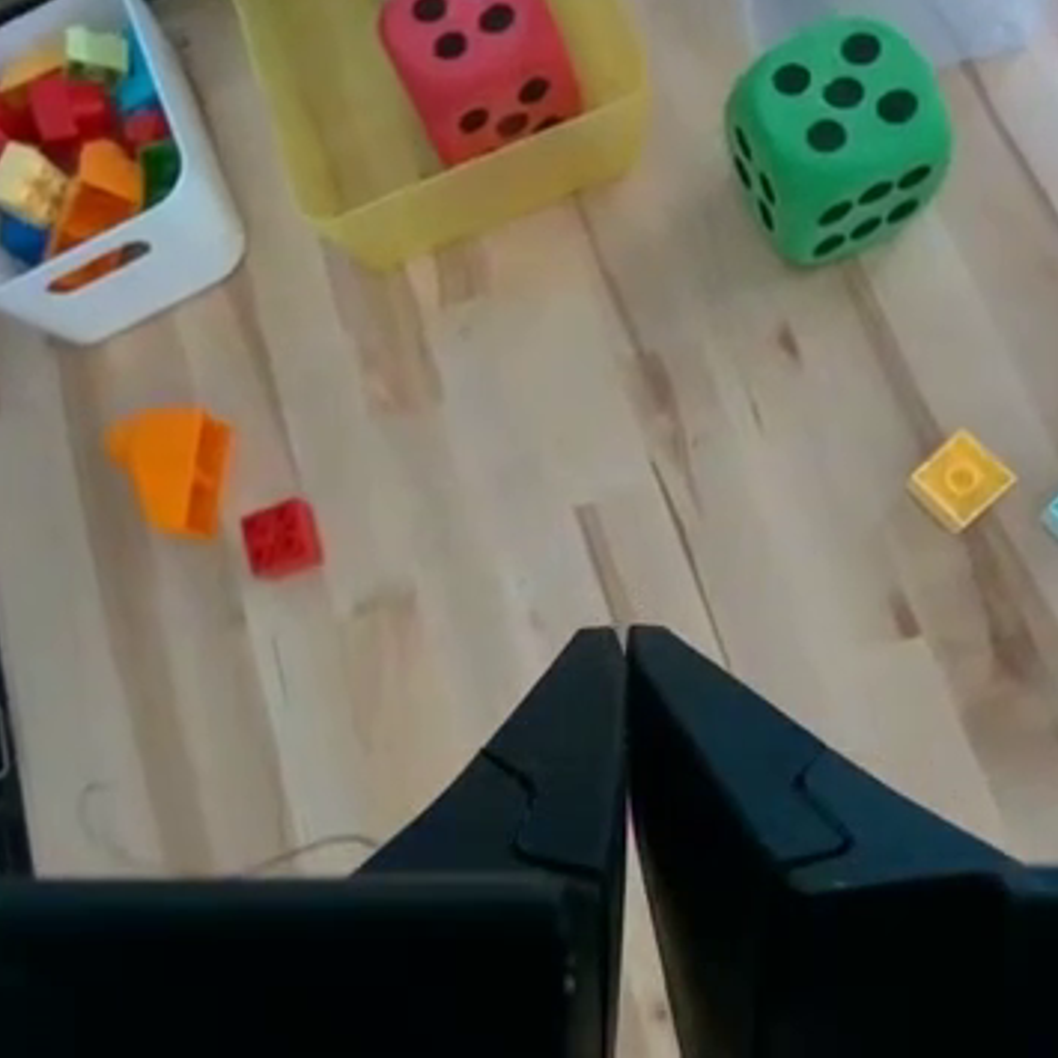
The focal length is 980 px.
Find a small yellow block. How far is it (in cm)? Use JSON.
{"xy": [958, 487], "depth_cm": 43.2}
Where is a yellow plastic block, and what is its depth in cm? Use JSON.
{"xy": [25, 189], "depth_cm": 51.4}
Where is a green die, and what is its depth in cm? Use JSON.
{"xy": [832, 108], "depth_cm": 41.9}
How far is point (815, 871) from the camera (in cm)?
5.8
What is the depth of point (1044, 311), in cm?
46.1
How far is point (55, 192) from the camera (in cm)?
52.3
